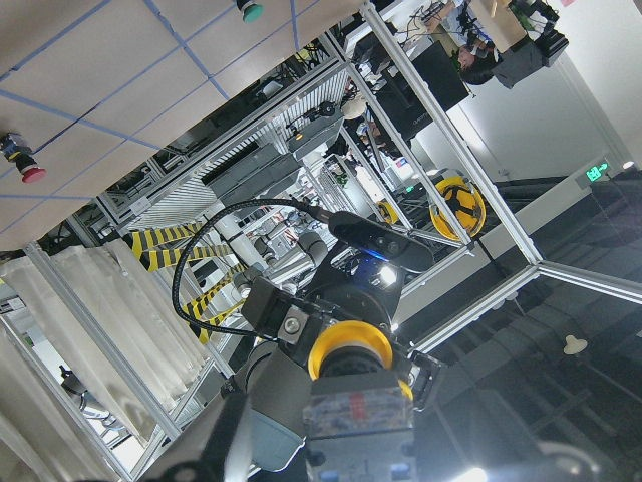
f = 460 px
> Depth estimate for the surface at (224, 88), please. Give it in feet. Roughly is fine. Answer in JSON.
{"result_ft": 4}
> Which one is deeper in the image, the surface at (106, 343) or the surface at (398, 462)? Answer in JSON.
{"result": "surface at (106, 343)"}
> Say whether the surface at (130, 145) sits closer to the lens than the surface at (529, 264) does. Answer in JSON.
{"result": true}
